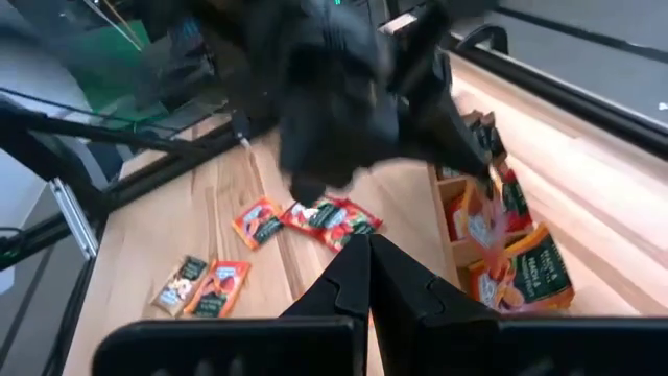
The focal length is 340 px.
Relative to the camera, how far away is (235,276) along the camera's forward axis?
42.9 centimetres

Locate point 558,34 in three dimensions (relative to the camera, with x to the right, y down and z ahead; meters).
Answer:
(1.277, -0.893, 1.960)

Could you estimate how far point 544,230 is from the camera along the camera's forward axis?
0.863 ft

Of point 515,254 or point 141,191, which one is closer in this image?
point 515,254

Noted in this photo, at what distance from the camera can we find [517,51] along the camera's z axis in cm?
199.9

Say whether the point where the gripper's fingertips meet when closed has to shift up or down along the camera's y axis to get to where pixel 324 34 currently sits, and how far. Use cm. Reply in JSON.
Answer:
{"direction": "up", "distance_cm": 9.0}

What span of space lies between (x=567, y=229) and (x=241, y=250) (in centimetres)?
38.3

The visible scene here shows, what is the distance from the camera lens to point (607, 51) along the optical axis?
67.76 inches

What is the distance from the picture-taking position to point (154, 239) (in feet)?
1.802

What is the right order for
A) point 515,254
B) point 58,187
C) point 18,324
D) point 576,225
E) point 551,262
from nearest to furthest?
1. point 551,262
2. point 515,254
3. point 576,225
4. point 58,187
5. point 18,324

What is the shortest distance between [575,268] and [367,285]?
0.310 metres

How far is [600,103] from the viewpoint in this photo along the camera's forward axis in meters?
0.396

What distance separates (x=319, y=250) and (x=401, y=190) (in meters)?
0.128

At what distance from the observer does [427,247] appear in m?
0.367

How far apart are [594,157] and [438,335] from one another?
1.365 feet

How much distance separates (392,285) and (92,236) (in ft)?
2.276

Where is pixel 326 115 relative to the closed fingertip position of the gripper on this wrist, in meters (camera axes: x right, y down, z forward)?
(-0.016, -0.046, 0.021)

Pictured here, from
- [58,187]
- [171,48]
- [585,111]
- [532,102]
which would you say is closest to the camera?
[585,111]

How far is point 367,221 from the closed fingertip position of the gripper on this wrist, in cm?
30.6

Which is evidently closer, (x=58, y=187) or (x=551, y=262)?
(x=551, y=262)

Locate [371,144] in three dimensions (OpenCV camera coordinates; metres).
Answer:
(0.013, -0.018, 0.144)

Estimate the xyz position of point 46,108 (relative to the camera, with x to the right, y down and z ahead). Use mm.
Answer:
(-495, -135, 566)

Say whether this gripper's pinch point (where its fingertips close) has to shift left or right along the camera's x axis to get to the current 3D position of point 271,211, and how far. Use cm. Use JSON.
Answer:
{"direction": "left", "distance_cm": 10.9}

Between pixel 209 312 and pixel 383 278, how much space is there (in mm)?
388

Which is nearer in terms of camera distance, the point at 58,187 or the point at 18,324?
the point at 58,187

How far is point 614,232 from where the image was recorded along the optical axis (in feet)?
1.011

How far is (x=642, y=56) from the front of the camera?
63.36 inches
